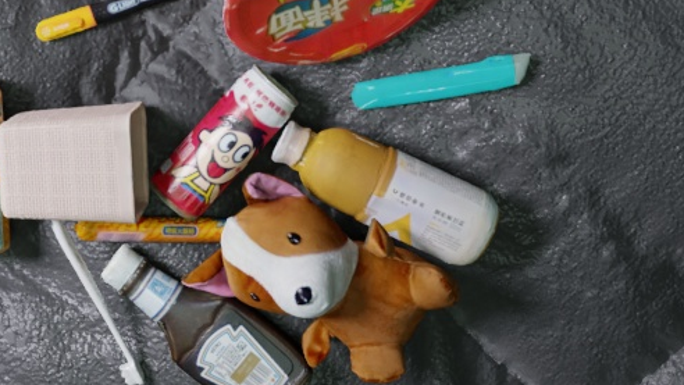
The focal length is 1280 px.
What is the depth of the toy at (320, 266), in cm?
103.4
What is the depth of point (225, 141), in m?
1.032
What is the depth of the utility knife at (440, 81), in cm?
106.8
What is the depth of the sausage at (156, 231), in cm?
108.9
